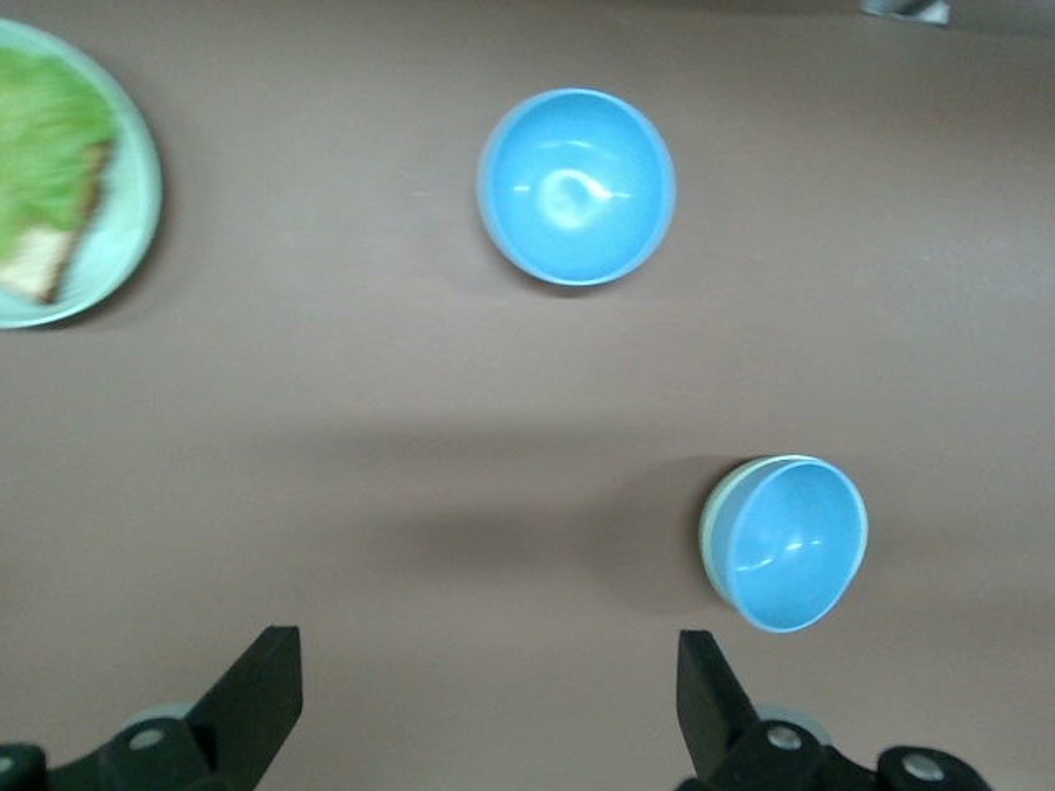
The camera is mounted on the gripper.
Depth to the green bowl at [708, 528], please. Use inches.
Roughly 20.0 inches

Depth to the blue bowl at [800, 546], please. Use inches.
Roughly 21.3 inches

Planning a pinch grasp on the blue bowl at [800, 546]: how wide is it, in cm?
Roughly 13.9 centimeters

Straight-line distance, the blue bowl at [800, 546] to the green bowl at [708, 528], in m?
Roughly 0.097 meters

